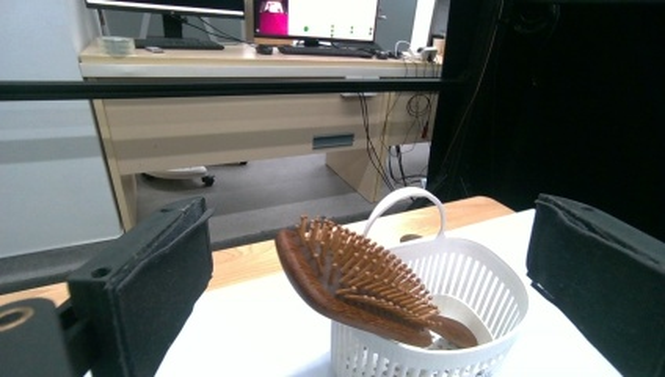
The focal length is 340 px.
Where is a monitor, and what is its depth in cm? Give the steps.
Pixel: (311, 21)
Edge pixels: (254, 22), (375, 22)
Span in the image = 375 - 254 = 121 px
True span ~ 59.8 cm
Distance from the camera = focal length * true span / span in the image = 340 * 59.8 / 121 = 168.0 cm
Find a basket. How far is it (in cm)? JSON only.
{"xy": [474, 285], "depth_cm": 32.9}
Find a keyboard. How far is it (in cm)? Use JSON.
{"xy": [289, 51], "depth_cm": 149.6}
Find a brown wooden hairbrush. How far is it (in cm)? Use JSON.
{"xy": [353, 281], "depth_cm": 19.3}
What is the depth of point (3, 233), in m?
1.141
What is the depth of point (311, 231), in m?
0.213
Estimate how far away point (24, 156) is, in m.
1.067
